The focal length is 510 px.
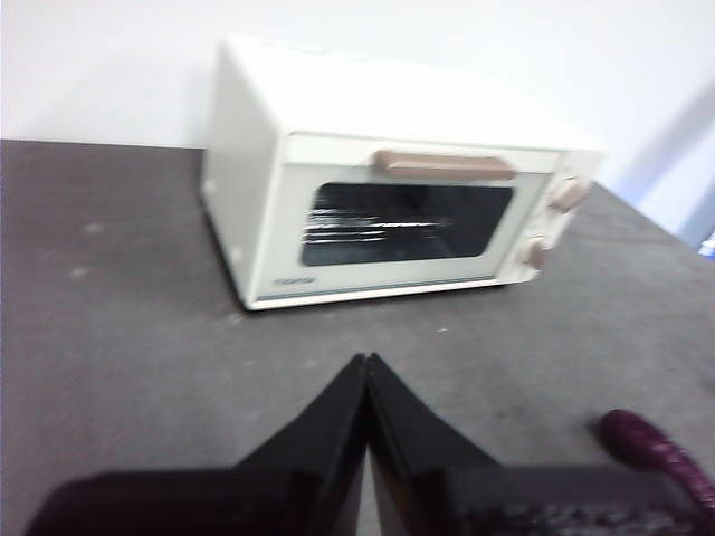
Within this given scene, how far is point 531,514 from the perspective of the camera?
51mm

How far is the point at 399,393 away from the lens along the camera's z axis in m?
0.105

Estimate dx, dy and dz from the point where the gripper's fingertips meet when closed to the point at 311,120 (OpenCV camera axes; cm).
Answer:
(-4.2, -14.1, 25.7)

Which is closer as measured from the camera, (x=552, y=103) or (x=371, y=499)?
(x=371, y=499)

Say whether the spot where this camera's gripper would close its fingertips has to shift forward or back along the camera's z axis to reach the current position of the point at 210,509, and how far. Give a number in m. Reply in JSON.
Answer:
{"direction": "back", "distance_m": 0.071}

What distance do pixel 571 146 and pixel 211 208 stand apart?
0.379 meters

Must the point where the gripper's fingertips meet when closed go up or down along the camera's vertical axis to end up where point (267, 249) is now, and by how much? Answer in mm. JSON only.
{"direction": "up", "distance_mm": 46}

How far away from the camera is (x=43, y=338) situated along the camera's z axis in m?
0.412

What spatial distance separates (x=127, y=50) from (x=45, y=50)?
90mm

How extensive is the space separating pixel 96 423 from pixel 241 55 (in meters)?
0.326

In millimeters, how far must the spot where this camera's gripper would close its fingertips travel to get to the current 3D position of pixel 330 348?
370

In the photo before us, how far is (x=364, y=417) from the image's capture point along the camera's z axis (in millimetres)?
112

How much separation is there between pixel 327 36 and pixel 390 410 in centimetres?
72.9

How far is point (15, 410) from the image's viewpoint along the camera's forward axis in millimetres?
358

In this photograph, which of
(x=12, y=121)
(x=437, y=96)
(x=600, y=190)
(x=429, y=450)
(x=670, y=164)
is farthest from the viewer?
(x=670, y=164)

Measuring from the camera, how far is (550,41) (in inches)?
35.35

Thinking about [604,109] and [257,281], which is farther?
[604,109]

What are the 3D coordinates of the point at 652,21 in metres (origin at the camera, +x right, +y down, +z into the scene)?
(0.545, -0.470, 0.966)

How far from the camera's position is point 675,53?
1.049 meters

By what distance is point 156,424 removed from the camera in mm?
379

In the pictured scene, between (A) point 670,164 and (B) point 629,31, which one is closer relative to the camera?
(B) point 629,31

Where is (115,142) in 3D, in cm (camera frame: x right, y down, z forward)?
(-34.1, -17.2, 69.5)

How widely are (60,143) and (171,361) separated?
0.396 metres

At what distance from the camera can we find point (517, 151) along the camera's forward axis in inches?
18.70

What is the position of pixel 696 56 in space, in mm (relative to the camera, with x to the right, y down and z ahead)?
(706, -454, 1084)

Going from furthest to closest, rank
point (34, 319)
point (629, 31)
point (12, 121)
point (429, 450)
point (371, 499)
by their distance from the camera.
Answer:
point (629, 31)
point (12, 121)
point (34, 319)
point (371, 499)
point (429, 450)

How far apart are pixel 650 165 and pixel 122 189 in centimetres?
122.3
